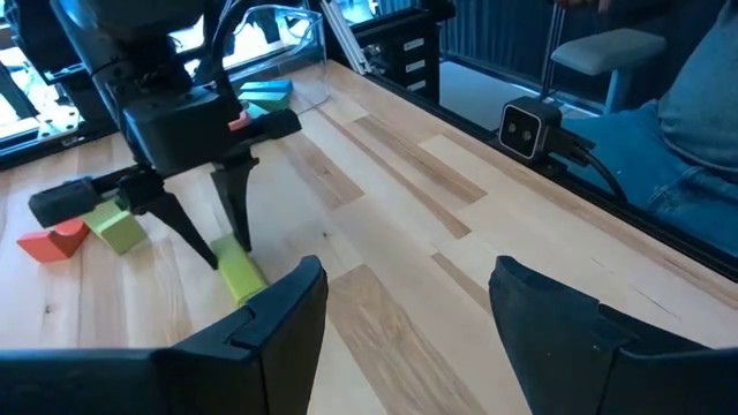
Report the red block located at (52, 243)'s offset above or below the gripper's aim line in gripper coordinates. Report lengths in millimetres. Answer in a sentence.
The up/down move of the end effector in its own frame that lines it up with the red block located at (52, 243) is 85 mm down.
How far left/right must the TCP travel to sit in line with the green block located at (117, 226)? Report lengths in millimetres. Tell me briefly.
Probably 240 mm left.
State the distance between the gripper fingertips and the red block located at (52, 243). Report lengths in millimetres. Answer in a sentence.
The fingertips are 372 mm from the red block located at (52, 243).
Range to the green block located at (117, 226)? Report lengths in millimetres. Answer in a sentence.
I'd estimate 332 mm.
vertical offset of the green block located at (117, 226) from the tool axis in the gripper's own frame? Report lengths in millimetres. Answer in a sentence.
For the arm to point straight at the green block located at (117, 226), its up/down shift in the gripper's own frame is 71 mm down.
